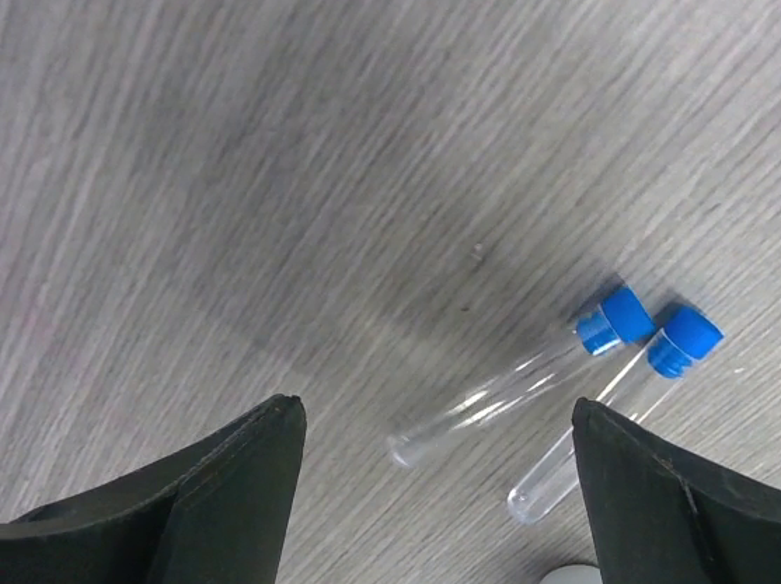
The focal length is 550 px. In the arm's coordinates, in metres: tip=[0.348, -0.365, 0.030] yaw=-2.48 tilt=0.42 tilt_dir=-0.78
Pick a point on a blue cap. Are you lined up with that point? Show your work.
Blue cap: at (621, 320)
Spot straight below the gripper: (440, 381)
Error right in the picture ≈ 0.047 m
Error up in the picture ≈ 0.026 m
Picture right, in the arm's axes = (cos(yaw), sin(yaw)) = (cos(-2.48), sin(-2.48)) = (-0.789, -0.614)
Picture up, in the arm's axes = (-sin(yaw), cos(yaw)) = (0.614, -0.789)
Move = error right × picture right + error up × picture up = 0.047 × (-0.789, -0.614) + 0.026 × (0.614, -0.789) = (-0.021, -0.049) m
Goal = tip + move = (0.348, -0.365) + (-0.021, -0.049) = (0.327, -0.414) m
Length of the move = √((-0.021)² + (-0.049)²) = 0.053 m
Lined up (within 0.02 m)? 0.053 ≥ 0.02, so no
